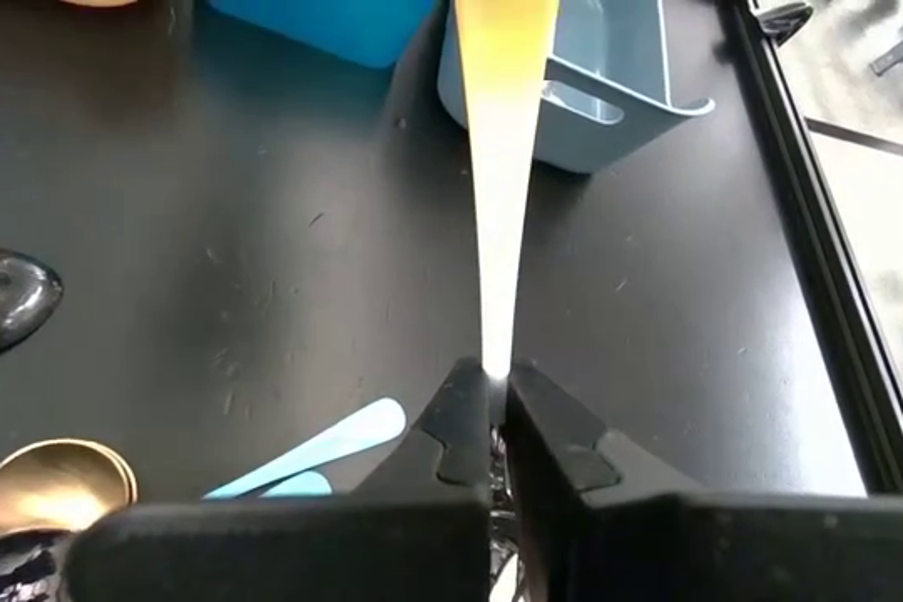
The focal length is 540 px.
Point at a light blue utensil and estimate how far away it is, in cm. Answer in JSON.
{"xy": [372, 427], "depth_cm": 23.6}
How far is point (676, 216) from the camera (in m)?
0.367
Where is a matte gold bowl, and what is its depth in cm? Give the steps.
Location: (61, 484)
Edge pixels: (54, 441), (61, 527)
Apparent size = sqrt((61 - 54)^2 + (527 - 441)^2) = 86 px
Real size: about 2.8 cm
Depth = focal length * real size / apparent size = 540 * 2.8 / 86 = 17.6 cm
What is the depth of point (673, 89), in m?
0.424
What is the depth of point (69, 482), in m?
0.178
